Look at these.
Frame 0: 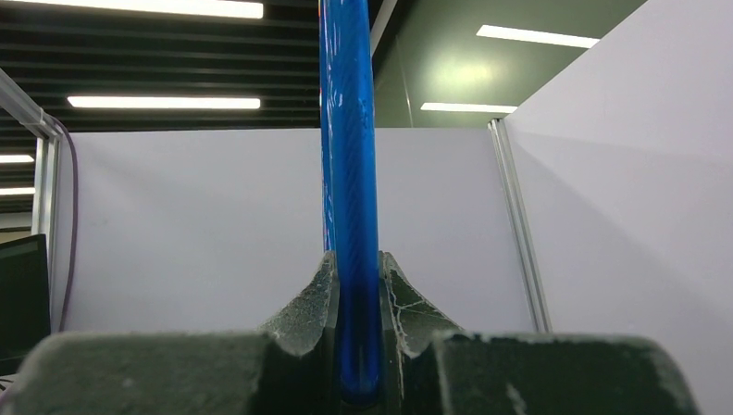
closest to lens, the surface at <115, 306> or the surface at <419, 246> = the surface at <115, 306>
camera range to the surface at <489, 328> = 91.8 cm
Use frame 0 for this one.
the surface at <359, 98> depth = 10.5 cm
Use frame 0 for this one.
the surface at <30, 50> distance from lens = 205.3 cm
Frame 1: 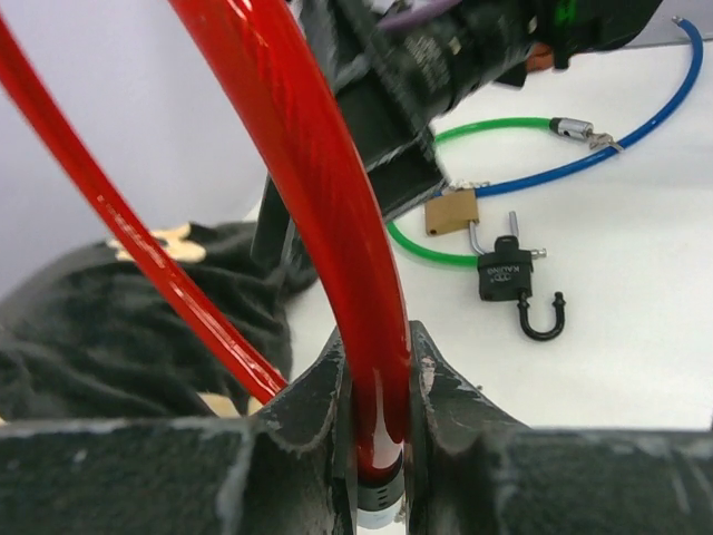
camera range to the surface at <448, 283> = 54.0 cm
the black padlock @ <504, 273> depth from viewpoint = 48.2 cm
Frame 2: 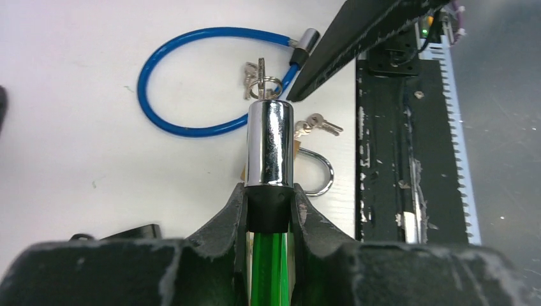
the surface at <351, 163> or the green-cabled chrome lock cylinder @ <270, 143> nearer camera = the green-cabled chrome lock cylinder @ <270, 143>
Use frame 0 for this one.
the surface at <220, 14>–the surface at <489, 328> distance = 186.7 cm
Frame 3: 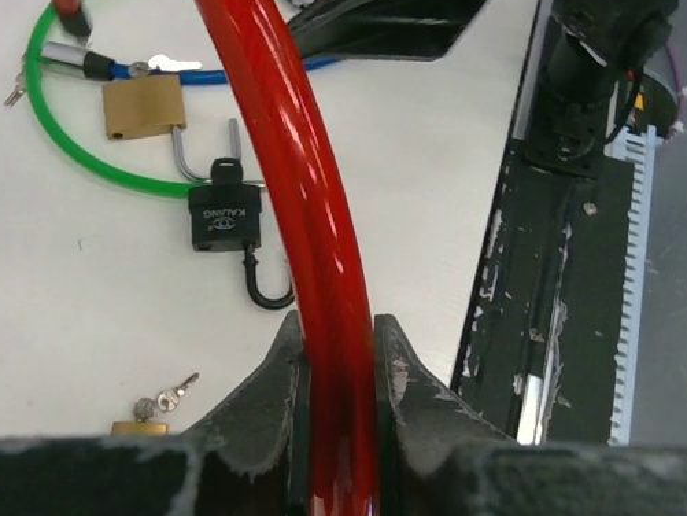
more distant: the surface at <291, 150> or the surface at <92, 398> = the surface at <92, 398>
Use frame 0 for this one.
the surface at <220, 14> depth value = 193.7 cm
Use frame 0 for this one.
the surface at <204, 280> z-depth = 79.5 cm
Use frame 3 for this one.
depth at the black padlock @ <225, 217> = 45.8 cm
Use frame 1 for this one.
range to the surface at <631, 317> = 42.0 cm
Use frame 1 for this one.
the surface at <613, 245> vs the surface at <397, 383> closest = the surface at <397, 383>
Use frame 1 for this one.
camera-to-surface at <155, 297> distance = 46.6 cm
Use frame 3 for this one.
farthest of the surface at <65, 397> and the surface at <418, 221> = the surface at <418, 221>
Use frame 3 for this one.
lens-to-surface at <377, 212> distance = 49.6 cm
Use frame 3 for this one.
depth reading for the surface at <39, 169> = 49.8 cm
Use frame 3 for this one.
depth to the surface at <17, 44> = 55.1 cm
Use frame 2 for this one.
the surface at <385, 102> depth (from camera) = 36.0 cm
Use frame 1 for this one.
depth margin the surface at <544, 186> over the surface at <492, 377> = 13.0 cm
